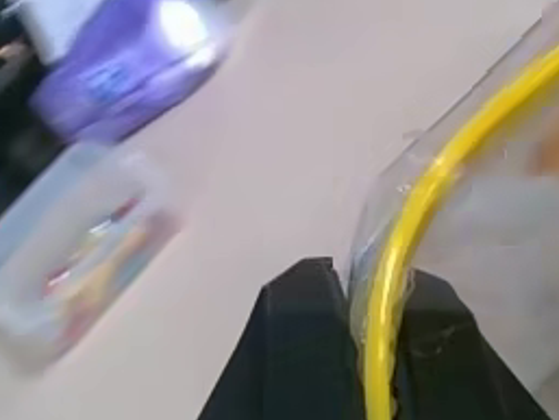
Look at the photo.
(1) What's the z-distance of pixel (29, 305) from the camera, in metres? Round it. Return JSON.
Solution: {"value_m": 0.45}
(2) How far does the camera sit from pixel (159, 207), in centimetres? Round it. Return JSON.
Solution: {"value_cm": 45}
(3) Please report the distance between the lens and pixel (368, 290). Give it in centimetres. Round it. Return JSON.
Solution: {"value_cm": 8}
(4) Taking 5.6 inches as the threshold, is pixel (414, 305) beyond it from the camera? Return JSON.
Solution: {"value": false}
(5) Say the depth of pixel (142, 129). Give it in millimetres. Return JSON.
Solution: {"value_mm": 610}
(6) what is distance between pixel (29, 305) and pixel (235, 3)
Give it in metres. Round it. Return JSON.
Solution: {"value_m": 0.34}
